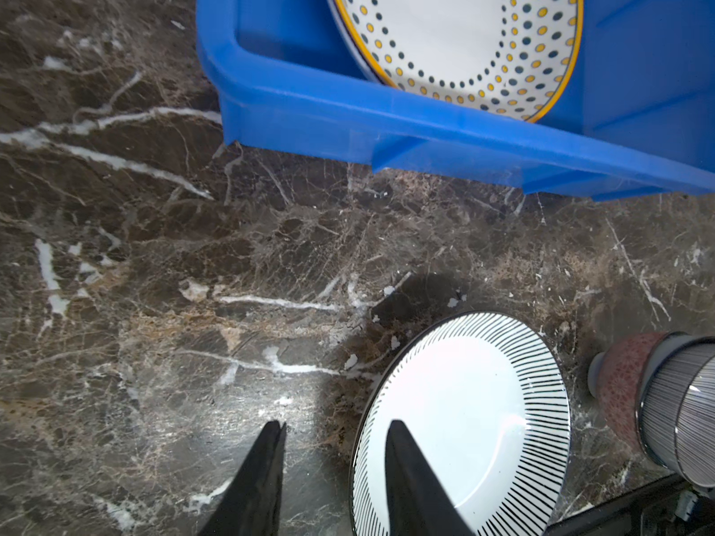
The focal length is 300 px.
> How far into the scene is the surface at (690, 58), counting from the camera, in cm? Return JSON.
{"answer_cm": 25.7}
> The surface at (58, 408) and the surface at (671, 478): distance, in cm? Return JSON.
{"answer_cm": 65.1}
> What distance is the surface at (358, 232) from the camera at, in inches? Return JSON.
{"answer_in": 8.9}
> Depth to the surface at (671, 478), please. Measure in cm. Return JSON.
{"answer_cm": 41.9}
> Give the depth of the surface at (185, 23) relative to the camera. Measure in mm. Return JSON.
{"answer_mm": 175}
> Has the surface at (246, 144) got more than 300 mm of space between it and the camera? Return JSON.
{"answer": false}
